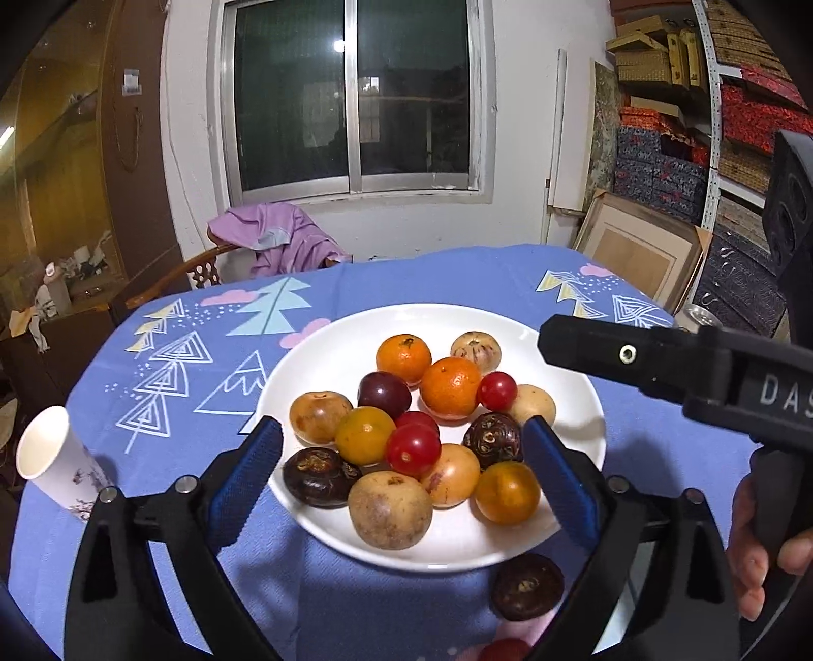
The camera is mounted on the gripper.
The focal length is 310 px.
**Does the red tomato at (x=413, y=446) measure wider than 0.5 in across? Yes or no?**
Yes

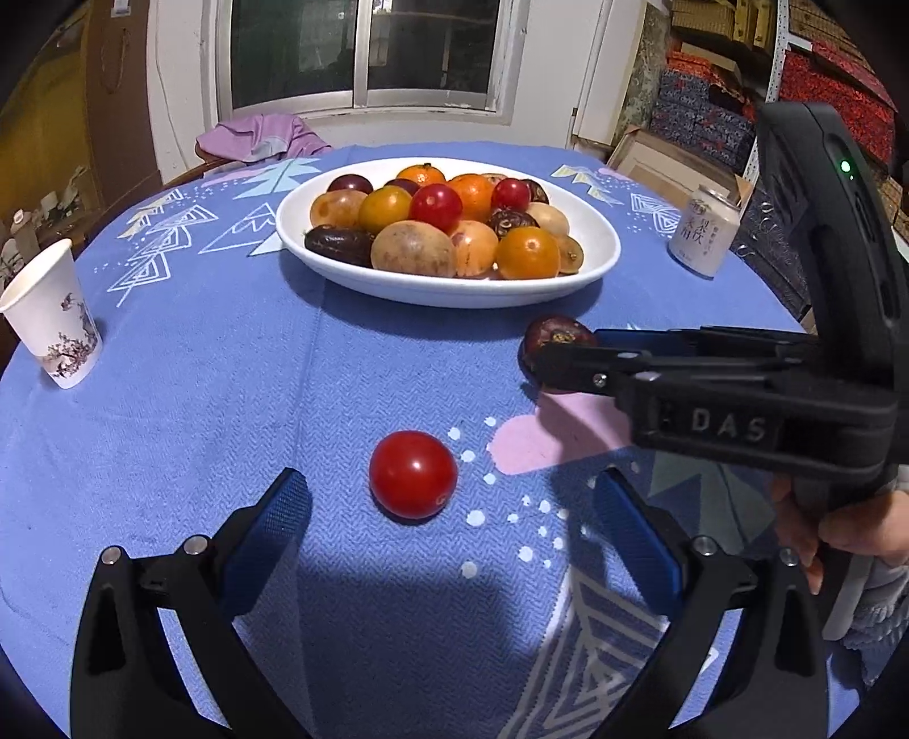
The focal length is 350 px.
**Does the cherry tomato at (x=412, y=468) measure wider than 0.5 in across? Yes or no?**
Yes

